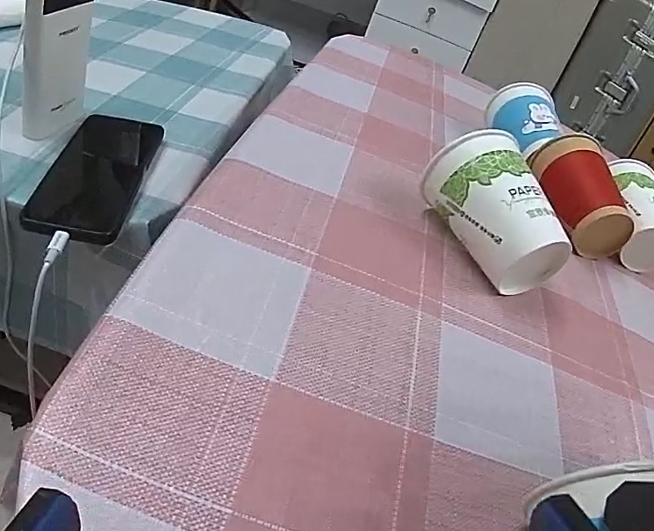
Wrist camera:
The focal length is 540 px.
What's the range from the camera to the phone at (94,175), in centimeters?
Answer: 40.1
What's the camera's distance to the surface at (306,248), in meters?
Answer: 0.289
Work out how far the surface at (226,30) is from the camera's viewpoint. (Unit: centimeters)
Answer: 77.2
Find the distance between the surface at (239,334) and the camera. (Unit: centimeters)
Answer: 23.0
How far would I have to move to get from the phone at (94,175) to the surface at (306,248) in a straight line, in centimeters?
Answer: 21.7
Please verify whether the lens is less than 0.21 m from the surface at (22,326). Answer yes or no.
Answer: No
